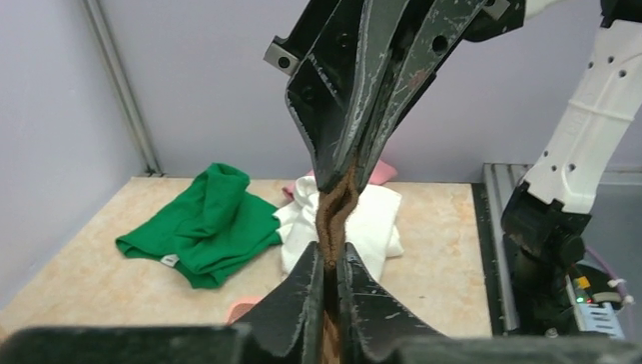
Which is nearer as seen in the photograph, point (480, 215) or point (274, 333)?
point (274, 333)

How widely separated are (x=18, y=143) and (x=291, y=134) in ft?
1.55

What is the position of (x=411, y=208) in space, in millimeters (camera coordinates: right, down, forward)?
(159, 47, 750)

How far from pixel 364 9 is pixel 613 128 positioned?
383 mm

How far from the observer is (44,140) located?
2.447ft

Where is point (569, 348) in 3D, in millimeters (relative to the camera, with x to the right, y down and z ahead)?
(19, 13, 32)

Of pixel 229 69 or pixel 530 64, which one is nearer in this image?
pixel 530 64

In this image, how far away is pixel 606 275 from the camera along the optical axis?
0.57 meters

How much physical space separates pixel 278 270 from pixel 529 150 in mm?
522

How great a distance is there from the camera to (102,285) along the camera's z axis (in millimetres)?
669

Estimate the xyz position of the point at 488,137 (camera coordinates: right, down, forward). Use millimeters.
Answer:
(317, -83, 809)

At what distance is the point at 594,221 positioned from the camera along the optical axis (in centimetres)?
66.6

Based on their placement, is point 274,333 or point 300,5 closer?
point 274,333

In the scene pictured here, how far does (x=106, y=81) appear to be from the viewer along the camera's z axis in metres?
0.88

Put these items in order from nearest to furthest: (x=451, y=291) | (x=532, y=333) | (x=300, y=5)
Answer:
(x=532, y=333), (x=451, y=291), (x=300, y=5)

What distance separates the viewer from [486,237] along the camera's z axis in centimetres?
66.6

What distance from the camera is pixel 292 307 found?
3.49 inches

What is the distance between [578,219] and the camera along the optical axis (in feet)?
1.54

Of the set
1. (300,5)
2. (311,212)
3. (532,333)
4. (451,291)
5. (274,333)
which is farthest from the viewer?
(300,5)

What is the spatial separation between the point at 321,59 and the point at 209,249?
51.3cm

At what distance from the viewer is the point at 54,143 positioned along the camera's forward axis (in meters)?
0.77

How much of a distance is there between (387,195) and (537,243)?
0.26 m

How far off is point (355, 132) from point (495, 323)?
0.47 metres
